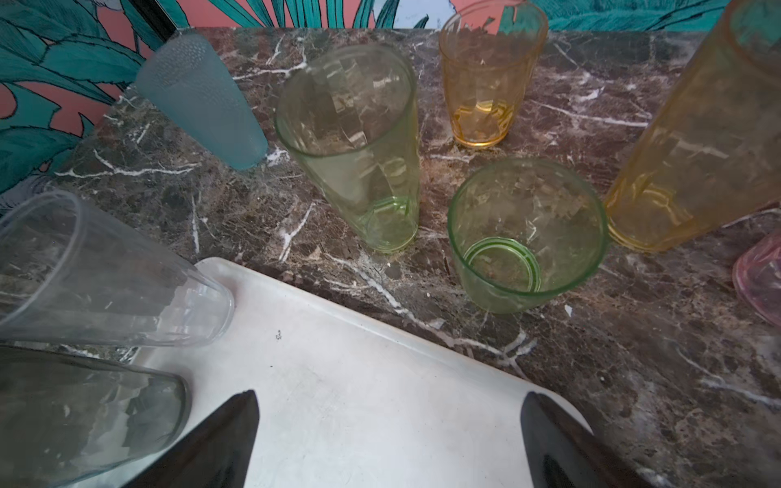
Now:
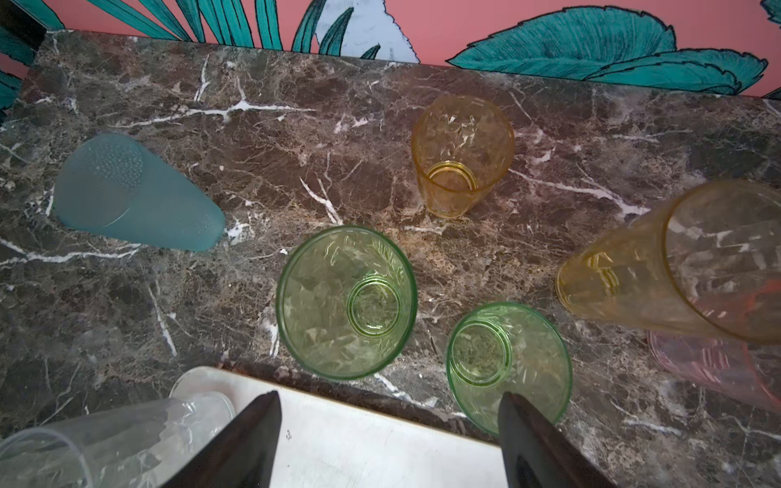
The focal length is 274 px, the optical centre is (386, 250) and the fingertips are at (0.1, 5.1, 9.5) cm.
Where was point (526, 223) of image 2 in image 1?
[566, 154]
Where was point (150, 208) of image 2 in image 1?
[205, 91]
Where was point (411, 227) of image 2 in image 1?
[438, 155]
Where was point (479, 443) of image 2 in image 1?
[490, 374]
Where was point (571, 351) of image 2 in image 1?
[620, 287]
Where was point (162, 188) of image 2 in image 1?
[218, 79]
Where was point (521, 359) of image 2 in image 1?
[551, 285]
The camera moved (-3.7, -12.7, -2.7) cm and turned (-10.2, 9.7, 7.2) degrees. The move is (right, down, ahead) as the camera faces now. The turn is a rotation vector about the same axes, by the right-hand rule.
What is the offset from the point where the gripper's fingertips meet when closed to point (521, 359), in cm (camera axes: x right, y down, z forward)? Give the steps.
Same point in image 1: (551, 285)
Lens distortion: small
With the camera's turn undone = (551, 285) rotated by (10.2, -9.7, -7.2) degrees = (493, 219)
Shift in y = 219 - 359 = -140 px
Pixels from centre = 219 - 250 = -31 px
Depth = (focal length · move down - pixels from centre · move ahead) / shift = (274 · (-12.7) - (-31) · (-2.7)) / (-140) = (-3479.8 - 83.7) / (-140) = -3563.5 / (-140) = 25.5 cm
Right of the camera ≈ 12.5 cm
Down from the camera ≈ 9.3 cm
From the fingertips = (right, down, depth) - fingertips = (12.5, 9.3, 25.5) - (0.1, 5.1, 9.5) = (12.4, 4.2, 16.0) cm
Would closing now pinch that exact spot? no
